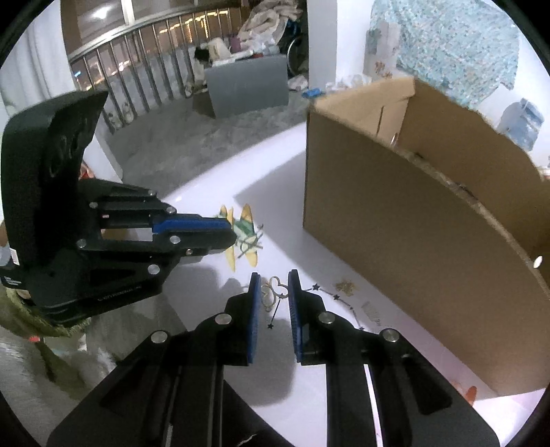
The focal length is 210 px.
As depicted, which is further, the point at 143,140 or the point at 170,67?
the point at 170,67

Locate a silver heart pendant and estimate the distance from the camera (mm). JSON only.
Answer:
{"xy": [275, 292], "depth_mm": 158}

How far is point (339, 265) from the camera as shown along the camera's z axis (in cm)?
16.5

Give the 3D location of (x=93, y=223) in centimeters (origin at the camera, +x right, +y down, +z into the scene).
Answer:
(-11.4, -0.2, 9.9)

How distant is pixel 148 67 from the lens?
138.6 centimetres

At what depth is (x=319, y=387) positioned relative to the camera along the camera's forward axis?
0.112 metres

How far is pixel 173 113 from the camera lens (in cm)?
154.1

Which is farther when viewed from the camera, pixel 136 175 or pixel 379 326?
pixel 136 175

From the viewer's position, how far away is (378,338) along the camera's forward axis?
0.065 m

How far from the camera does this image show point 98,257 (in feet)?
0.279

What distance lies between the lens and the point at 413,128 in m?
0.218

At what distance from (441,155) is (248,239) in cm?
27.3

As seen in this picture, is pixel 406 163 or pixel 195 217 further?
pixel 195 217

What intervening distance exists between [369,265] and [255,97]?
1467 millimetres

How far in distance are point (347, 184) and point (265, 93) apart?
1465 mm

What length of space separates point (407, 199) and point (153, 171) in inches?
49.81

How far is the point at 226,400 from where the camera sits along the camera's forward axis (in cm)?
11.1

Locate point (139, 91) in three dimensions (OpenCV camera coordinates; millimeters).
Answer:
(-1355, -1383, 1503)

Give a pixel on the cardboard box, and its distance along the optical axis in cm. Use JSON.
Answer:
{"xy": [413, 234], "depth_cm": 9.0}
